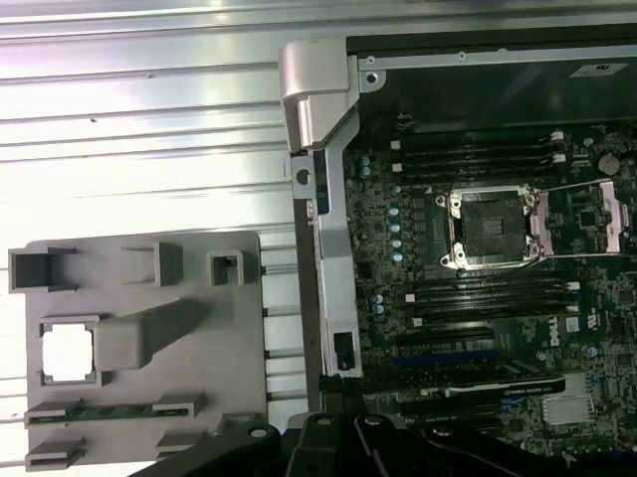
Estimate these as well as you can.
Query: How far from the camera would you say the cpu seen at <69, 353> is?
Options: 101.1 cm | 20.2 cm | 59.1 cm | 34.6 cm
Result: 34.6 cm
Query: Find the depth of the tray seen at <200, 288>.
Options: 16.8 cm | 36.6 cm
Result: 36.6 cm
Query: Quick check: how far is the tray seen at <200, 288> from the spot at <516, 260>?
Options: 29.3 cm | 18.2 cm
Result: 29.3 cm
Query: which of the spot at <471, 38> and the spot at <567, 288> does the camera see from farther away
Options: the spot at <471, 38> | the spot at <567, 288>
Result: the spot at <567, 288>
